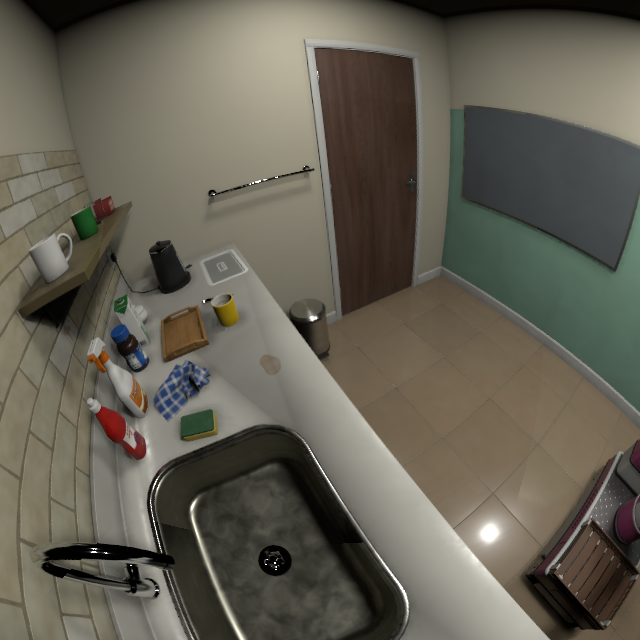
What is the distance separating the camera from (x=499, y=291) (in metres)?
2.098

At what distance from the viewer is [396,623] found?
29.1 centimetres

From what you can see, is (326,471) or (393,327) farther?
(393,327)

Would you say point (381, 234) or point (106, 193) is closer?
point (106, 193)

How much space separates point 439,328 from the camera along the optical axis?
2.125m

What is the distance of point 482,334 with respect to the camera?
2.009 metres

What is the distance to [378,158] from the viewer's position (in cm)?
170.7

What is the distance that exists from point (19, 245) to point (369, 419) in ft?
5.837

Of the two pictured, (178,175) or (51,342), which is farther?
(178,175)

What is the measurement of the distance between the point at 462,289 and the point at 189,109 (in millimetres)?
2589

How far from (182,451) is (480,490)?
142.4 centimetres

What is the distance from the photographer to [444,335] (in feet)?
6.756

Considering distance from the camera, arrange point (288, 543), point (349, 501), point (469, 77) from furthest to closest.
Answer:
point (469, 77)
point (288, 543)
point (349, 501)

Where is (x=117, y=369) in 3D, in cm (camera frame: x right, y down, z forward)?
(-54.6, 13.3, 62.7)

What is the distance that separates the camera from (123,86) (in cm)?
80.3

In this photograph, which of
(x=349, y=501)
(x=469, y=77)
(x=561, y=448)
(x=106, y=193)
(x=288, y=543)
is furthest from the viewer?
(x=469, y=77)

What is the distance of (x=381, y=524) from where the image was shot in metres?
0.452

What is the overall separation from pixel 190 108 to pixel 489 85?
1968mm

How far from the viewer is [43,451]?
329 millimetres

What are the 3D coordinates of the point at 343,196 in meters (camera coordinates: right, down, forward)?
(0.155, -0.816, 1.759)

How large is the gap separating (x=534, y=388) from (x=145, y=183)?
8.793ft

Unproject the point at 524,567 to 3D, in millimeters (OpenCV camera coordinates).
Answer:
(999, 1210, 748)

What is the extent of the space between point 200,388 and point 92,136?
133.7cm
